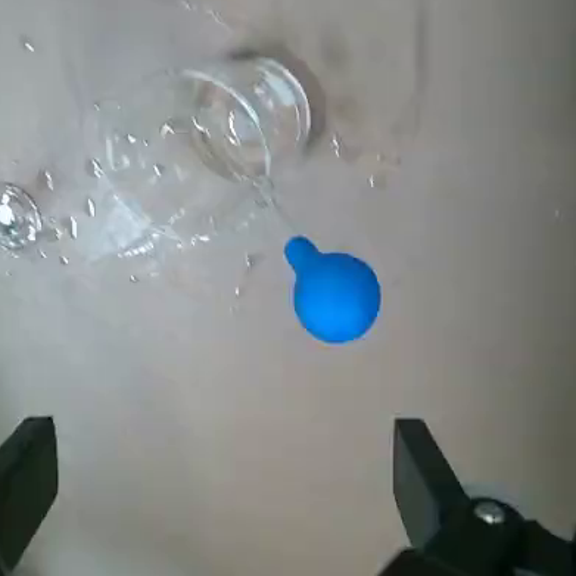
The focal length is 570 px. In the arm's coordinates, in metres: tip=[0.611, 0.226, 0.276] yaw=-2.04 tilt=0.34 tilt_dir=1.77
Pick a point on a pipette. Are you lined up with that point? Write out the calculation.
Pipette: pixel (336, 296)
Spot straight below the gripper: (289, 307)
Offset right in the picture ≈ 0.019 m
Offset up in the picture ≈ 0.009 m
Picture right, in the arm's axes = (cos(yaw), sin(yaw)) = (cos(-2.04), sin(-2.04)) = (-0.452, -0.892)
Picture up, in the arm's axes = (-sin(yaw), cos(yaw)) = (0.892, -0.452)
Move = offset right * picture right + offset up * picture up = 0.019 * (-0.452, -0.892) + 0.009 * (0.892, -0.452) = (-0.001, -0.021) m
Target = tip + move = (0.611, 0.226) + (-0.001, -0.021) = (0.610, 0.205) m
Distance to move = sqrt((-0.001)^2 + (-0.021)^2) = 0.021 m
Lined up (within 0.02 m)? 0.021 >= 0.02, so no
